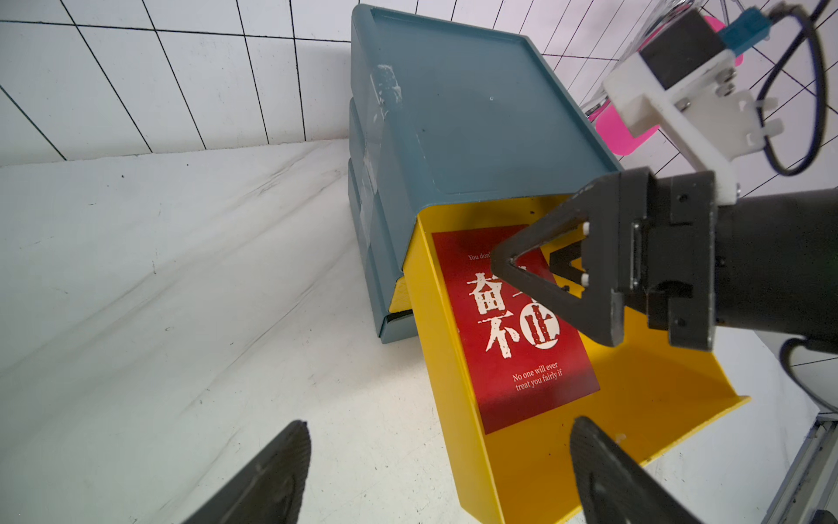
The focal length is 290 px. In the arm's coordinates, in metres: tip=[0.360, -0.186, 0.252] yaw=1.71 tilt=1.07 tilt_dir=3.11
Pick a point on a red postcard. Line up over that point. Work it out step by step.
Red postcard: at (521, 363)
Where the gripper would land: (360, 453)
Error right in the image ≈ 0.094 m
Error up in the image ≈ 0.048 m
Image right, in the arm's axes = (cos(yaw), sin(yaw)) = (cos(1.71), sin(1.71)) = (-0.139, 0.990)
Image up, in the arm's axes = (-sin(yaw), cos(yaw)) = (-0.990, -0.139)
Move = error right * image right + error up * image up = 0.094 * (-0.139, 0.990) + 0.048 * (-0.990, -0.139) = (-0.061, 0.086) m
Target = tip + move = (0.360, -0.186) + (-0.061, 0.086) = (0.299, -0.100) m
Length of the move = sqrt((-0.061)^2 + 0.086^2) = 0.105 m
Lined up already (within 0.02 m)? 0.105 >= 0.02, so no
